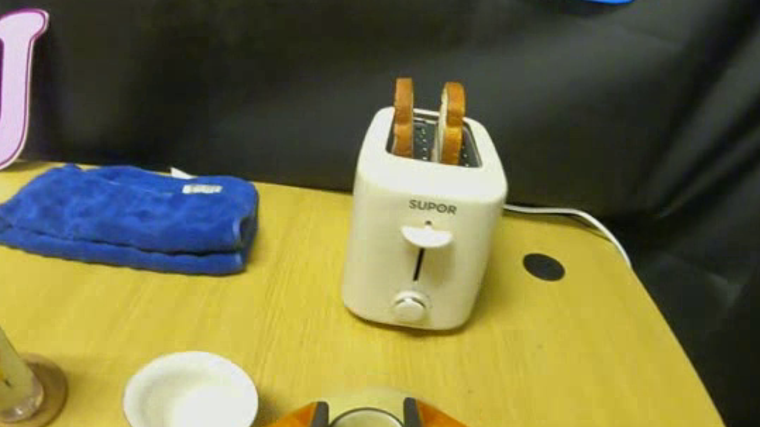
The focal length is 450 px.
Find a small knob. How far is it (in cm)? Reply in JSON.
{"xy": [406, 306], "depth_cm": 37.6}
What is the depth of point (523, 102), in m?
0.523
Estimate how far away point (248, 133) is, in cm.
59.5
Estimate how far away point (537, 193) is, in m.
0.584
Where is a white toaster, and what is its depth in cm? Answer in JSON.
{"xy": [426, 203], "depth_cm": 33.7}
